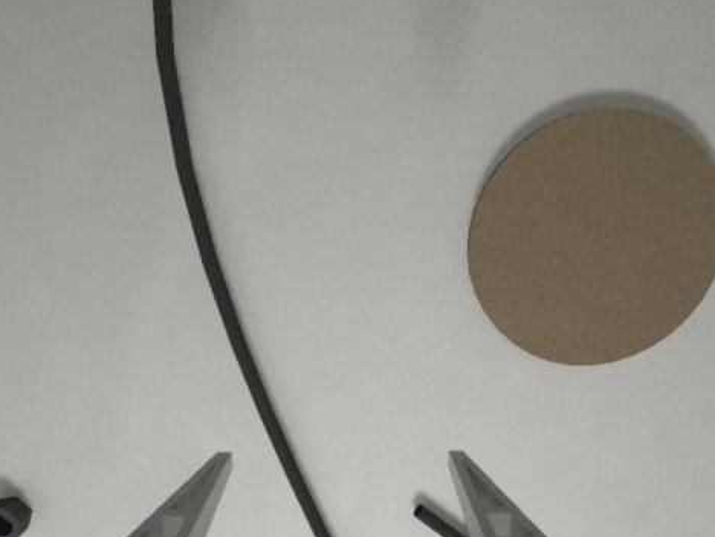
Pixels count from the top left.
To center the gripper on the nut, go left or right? It's left for the nut.
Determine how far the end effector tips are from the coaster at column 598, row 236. 12.8 cm away.
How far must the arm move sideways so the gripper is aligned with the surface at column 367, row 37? Roughly 0.9 cm right.
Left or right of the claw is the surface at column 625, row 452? Pretty sure it's right.
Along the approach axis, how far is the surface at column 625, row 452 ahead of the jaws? About 7.3 cm, forward only.
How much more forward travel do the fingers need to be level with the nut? 7.2 cm or so.
